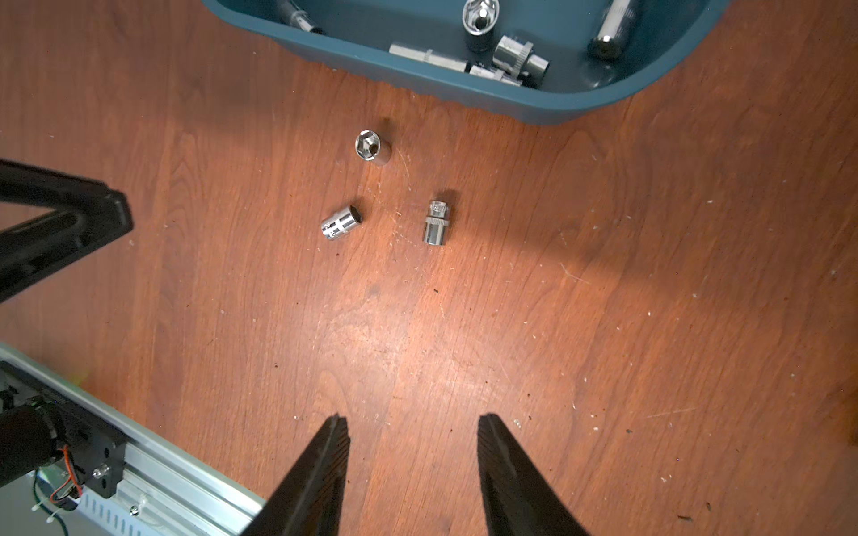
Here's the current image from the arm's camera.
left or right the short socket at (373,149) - Left
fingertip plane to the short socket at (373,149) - 0.142 metres
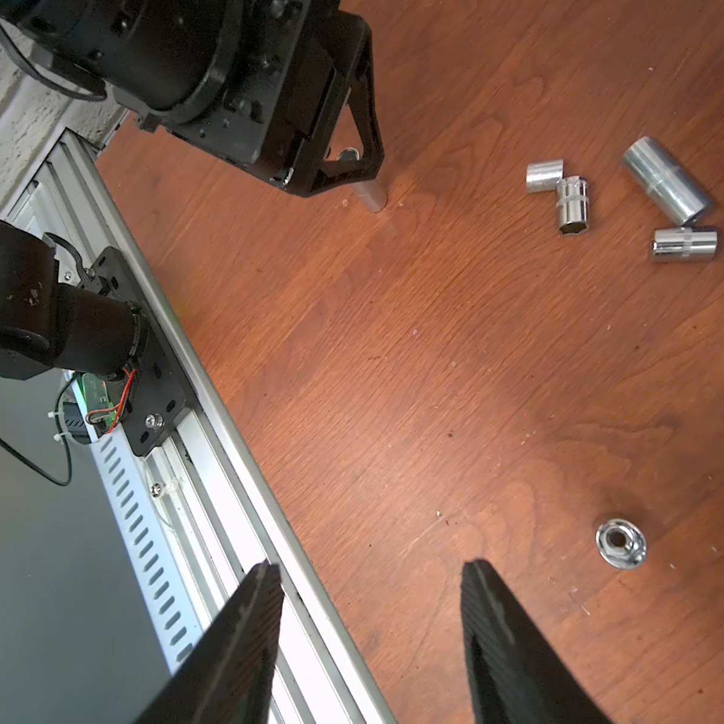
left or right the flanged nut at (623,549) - Right
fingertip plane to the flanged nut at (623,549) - 0.064 metres
